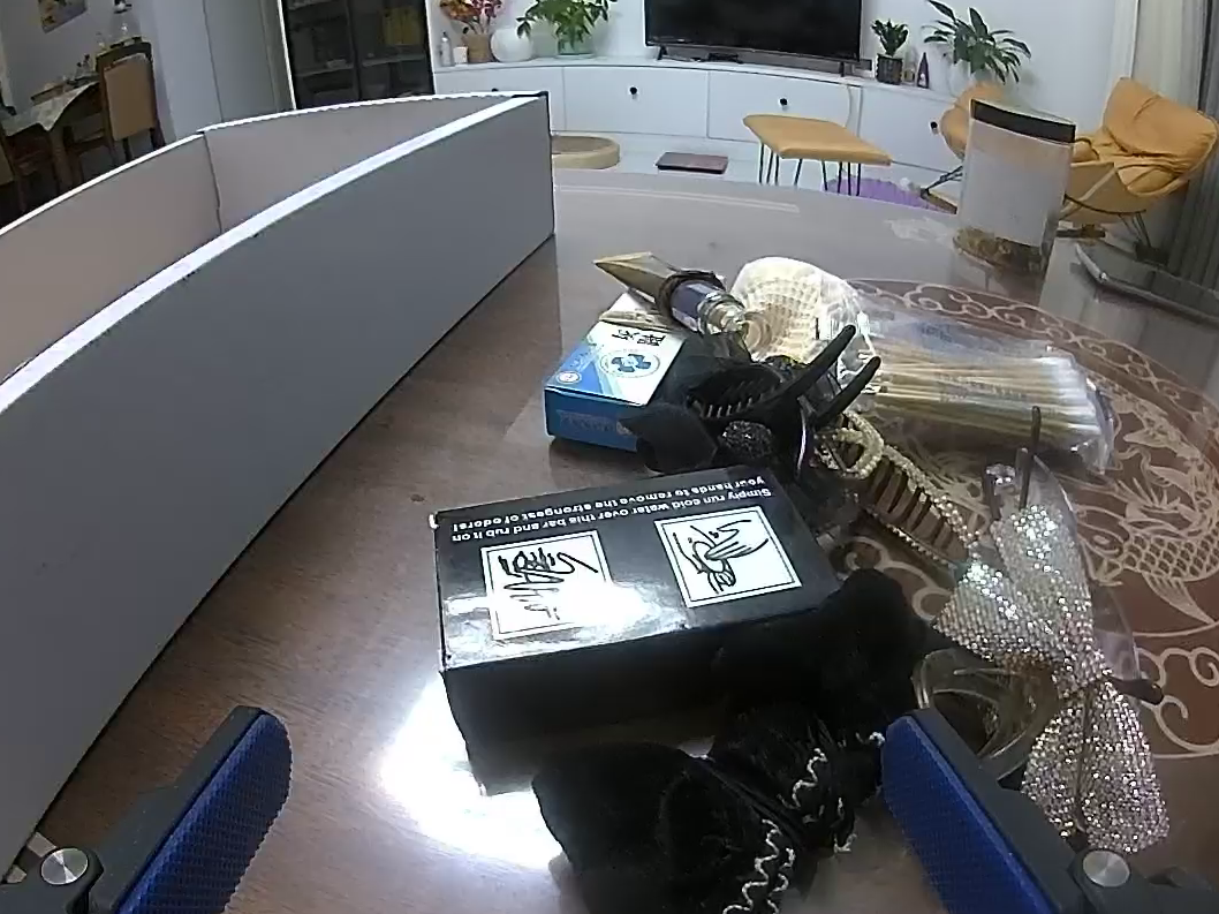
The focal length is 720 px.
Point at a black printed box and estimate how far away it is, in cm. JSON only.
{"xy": [582, 609], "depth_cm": 16.8}
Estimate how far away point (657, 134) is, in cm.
278.2
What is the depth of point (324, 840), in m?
0.159
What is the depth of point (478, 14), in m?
2.742
